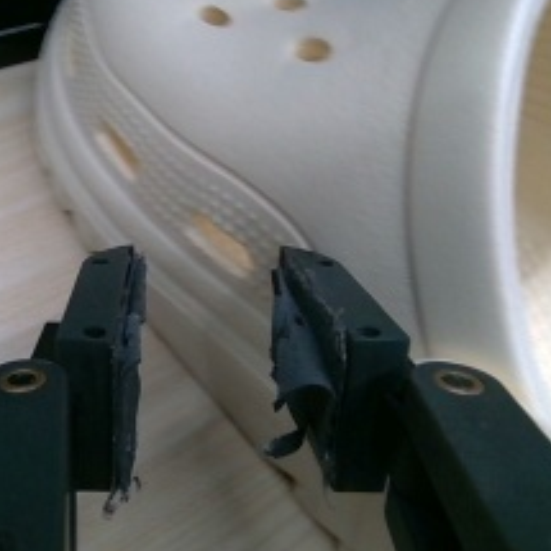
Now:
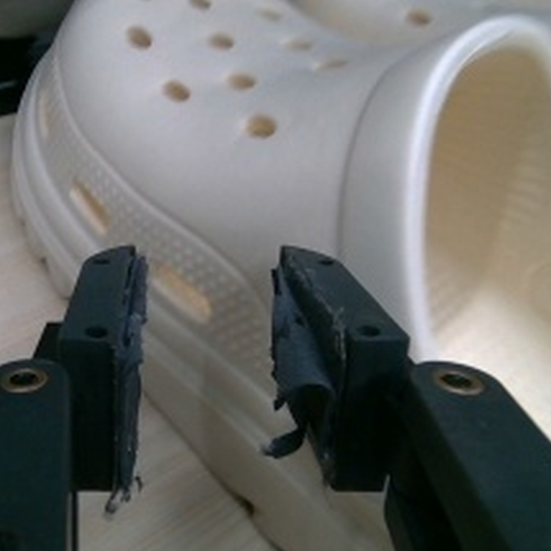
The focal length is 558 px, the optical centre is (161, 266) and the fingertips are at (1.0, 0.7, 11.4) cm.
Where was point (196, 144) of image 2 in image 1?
[237, 74]
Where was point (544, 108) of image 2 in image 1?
out of view
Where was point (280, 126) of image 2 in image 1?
[337, 48]
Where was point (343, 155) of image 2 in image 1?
[414, 78]
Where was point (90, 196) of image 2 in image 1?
[119, 138]
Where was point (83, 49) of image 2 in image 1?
out of view
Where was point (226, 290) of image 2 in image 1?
[270, 239]
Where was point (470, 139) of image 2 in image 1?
out of view
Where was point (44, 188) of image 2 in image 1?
[70, 133]
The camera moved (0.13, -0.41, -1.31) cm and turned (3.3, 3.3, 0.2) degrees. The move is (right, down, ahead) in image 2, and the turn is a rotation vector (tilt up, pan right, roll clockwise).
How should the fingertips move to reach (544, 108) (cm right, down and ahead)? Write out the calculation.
Match in image 1: out of view, so can't triangulate
Depth by eye ≈ 12.3 cm
Right of the camera = (x − centre x) × depth / focal length = (544 − 161) × 12.3 / 558 = 8.4 cm
Down from the camera = (y − centre y) × depth / focal length = (108 − 266) × 12.3 / 558 = -3.5 cm
From the fingertips = (right, down, depth) − fingertips = (8.4, -3.5, 12.3) − (1.0, 0.7, 11.4) = (7.4, -4.2, 0.9) cm
If I closed now, would that point be between the fingertips? no
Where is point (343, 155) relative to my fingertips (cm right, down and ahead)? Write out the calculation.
Match in image 1: (414, 78)
Lens distortion: small
Without the rotation = (414, 78) rotated by (-3.3, -3.3, -0.2) degrees = (372, 116)
Parallax in y = 116 − 155 = -39 px
Pixels from centre = 116 − 266 = -150 px
Depth = (focal length × move down − pixels from centre × move ahead) / parallax = (558 × (-0.41) − (-150) × (-1.31)) / (-39) = (-228.78 − 196.5) / (-39) = -425.28 / (-39) = 10.9 cm
Right of the camera = (x − centre x) × depth / focal length = (343 − 161) × 10.9 / 558 = 3.6 cm
Down from the camera = (y − centre y) × depth / focal length = (155 − 266) × 10.9 / 558 = -2.2 cm
From the fingertips = (right, down, depth) − fingertips = (3.6, -2.2, 10.9) − (1.0, 0.7, 11.4) = (2.6, -2.9, -0.5) cm
If I closed now, would that point be between the fingertips? no
